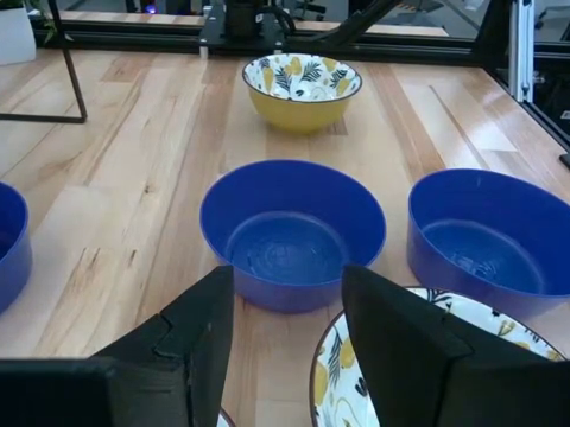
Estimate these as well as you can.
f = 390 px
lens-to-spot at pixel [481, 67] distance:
60 centimetres.
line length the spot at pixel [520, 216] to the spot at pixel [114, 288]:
30 centimetres.
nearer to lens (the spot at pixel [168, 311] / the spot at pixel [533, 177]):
The spot at pixel [168, 311].
